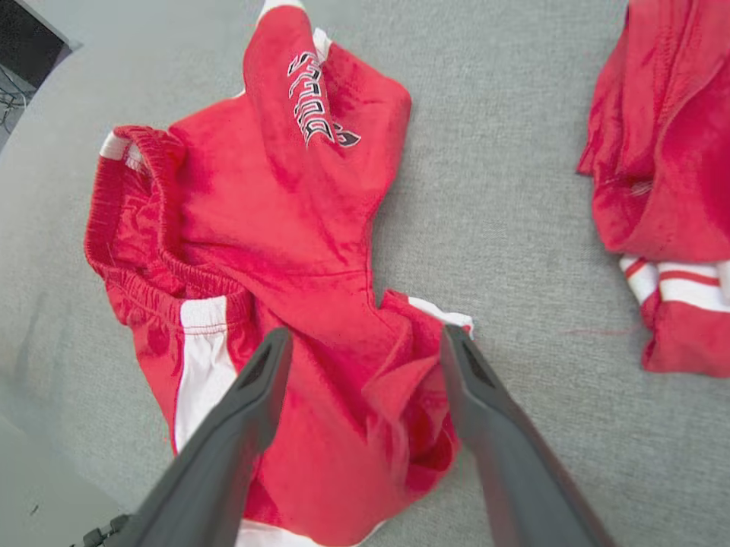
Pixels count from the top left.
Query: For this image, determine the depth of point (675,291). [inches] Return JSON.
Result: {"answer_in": 5.2}
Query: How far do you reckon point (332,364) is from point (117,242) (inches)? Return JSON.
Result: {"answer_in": 7.1}
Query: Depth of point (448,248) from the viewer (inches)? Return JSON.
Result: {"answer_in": 7.4}
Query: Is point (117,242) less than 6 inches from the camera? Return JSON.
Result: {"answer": false}
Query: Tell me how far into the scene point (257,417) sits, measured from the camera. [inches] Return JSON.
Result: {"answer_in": 3.0}
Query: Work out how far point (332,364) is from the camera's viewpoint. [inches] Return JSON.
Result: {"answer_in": 6.8}
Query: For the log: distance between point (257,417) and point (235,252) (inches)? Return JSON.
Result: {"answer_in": 6.2}
